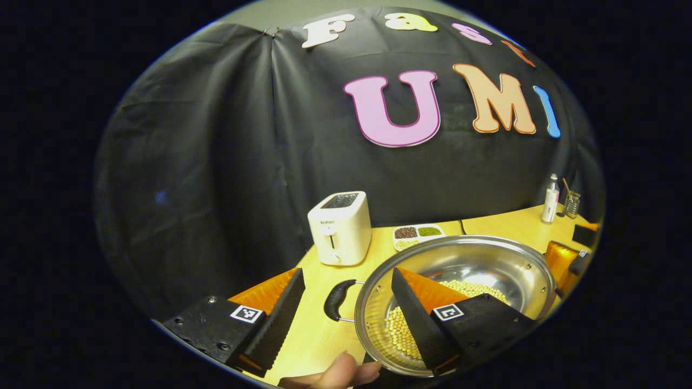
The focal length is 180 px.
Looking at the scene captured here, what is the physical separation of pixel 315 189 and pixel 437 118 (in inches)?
20.40

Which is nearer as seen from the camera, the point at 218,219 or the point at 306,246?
the point at 218,219

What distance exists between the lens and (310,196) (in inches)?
24.72

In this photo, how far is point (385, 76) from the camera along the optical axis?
0.44 meters

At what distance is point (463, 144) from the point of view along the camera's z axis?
45.0 centimetres

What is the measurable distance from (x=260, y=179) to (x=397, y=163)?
467 mm

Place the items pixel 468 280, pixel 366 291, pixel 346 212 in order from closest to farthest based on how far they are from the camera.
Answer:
pixel 366 291 < pixel 468 280 < pixel 346 212

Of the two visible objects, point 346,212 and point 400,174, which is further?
point 400,174

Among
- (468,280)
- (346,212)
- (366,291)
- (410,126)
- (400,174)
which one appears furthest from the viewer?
(400,174)

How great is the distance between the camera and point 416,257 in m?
0.23

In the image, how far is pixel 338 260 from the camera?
0.38 metres

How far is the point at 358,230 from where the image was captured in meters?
0.38

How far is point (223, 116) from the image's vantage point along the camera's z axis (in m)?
0.39

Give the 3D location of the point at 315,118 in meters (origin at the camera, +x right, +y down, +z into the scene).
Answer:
(-0.109, -0.324, 0.558)

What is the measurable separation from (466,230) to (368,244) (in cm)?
32.5

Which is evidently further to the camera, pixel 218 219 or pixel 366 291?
pixel 218 219

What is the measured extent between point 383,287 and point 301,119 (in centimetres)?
63.3

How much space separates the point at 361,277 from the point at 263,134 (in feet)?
1.97

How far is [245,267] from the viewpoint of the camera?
452 millimetres

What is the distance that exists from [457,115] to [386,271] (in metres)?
0.56

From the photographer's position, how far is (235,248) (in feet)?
1.43

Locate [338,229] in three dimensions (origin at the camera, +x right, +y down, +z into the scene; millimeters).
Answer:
(-17, 78, 364)

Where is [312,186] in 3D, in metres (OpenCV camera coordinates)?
(-0.126, -0.048, 0.630)
